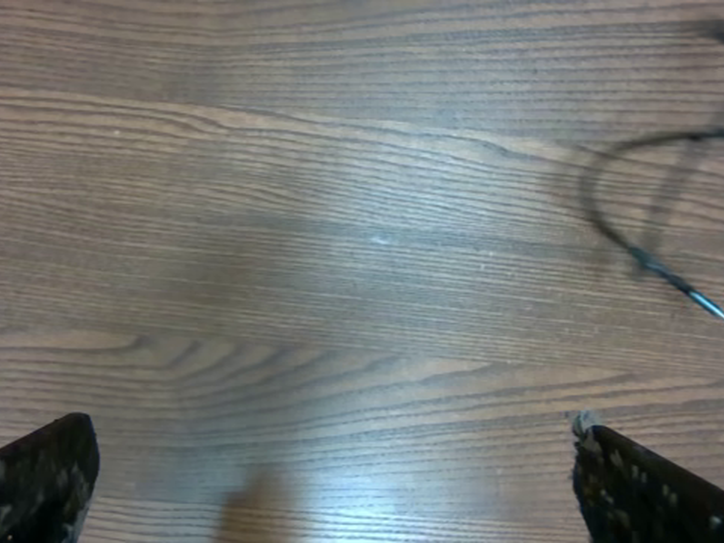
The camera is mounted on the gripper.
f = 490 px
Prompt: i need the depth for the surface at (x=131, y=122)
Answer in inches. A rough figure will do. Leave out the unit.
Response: 13

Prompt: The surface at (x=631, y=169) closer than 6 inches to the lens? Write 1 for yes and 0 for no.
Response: 0

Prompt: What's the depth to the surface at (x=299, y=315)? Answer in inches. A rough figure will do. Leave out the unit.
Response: 14

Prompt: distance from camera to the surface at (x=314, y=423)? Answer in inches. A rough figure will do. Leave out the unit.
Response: 14

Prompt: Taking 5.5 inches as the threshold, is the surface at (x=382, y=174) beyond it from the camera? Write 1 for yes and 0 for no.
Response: 1

